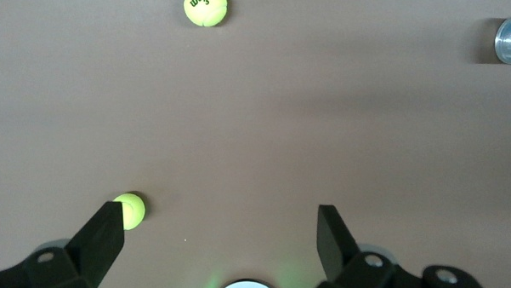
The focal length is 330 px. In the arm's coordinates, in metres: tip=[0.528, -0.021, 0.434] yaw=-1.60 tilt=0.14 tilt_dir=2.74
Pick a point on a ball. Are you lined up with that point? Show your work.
Ball: at (206, 2)
Going straight down, the gripper lands at: (248, 78)
Gap right in the picture ~ -0.062 m
Gap up in the picture ~ 0.129 m
Picture right, in the arm's axes = (cos(yaw), sin(yaw)) = (cos(-1.60), sin(-1.60)) = (-0.029, -1.000)
Picture up, in the arm's axes = (-sin(yaw), cos(yaw)) = (1.000, -0.029)
Move = gap right * picture right + gap up * picture up = -0.062 * (-0.029, -1.000) + 0.129 * (1.000, -0.029) = (0.131, 0.058) m
Target = tip + move = (0.528, -0.021) + (0.131, 0.058) = (0.659, 0.037) m
Distance to move = sqrt(0.131**2 + 0.058**2) = 0.143 m
Lined up (within 0.02 m)? 0.143 >= 0.02, so no
